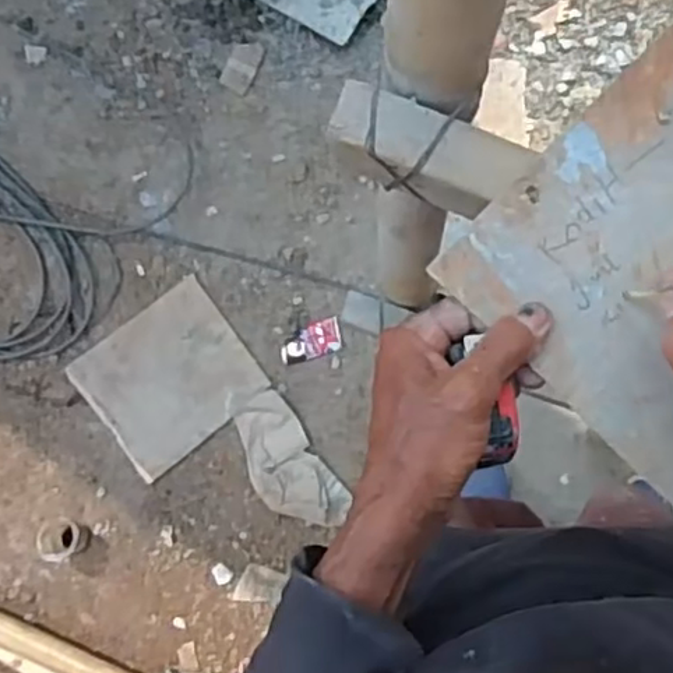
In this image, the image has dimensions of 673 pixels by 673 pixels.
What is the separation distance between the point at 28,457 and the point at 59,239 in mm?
395

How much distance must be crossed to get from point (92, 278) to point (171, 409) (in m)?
0.279

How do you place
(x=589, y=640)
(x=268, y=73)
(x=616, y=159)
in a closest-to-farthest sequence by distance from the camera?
(x=589, y=640) < (x=616, y=159) < (x=268, y=73)

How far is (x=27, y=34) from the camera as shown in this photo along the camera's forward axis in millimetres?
1603

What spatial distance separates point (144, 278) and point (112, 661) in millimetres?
671

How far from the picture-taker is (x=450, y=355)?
45.4cm

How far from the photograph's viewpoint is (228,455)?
1500mm

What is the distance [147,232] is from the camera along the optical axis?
5.062 feet

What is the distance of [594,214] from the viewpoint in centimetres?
44.6

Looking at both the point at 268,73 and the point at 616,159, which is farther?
the point at 268,73

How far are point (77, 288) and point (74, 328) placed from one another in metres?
0.073

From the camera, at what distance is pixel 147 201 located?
1.559 m

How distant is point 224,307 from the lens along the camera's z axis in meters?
1.517

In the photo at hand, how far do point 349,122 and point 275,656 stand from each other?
292 millimetres

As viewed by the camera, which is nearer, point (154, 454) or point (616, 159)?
point (616, 159)

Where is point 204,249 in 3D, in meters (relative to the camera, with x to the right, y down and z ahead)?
(-0.235, -0.158, 1.531)

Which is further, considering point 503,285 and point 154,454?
point 154,454

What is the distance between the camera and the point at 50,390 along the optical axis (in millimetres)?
1543

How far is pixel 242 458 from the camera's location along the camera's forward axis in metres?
1.494

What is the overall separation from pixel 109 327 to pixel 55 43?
538 mm

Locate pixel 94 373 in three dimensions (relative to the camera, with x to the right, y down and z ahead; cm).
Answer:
(-42.6, 6.7, 152.6)

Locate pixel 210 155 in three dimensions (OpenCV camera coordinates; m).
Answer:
(-0.227, -0.331, 1.548)

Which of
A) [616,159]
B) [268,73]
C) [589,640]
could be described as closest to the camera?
[589,640]
